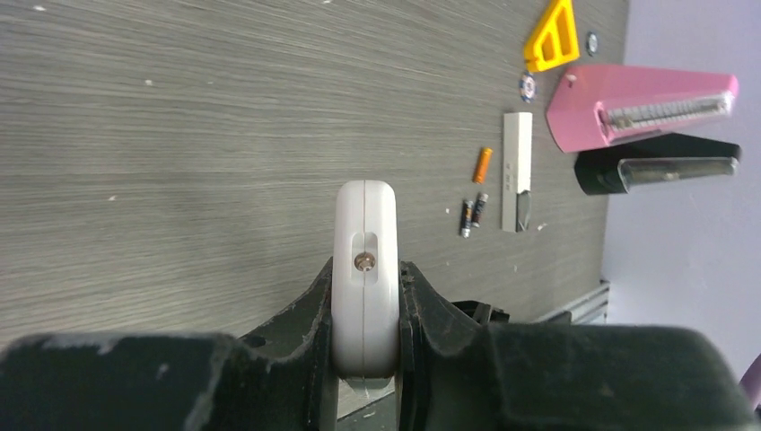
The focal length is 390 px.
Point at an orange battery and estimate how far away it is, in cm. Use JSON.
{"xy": [479, 175], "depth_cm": 45.9}
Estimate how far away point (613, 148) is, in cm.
61.8
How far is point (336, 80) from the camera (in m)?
0.321
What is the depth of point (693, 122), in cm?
48.6
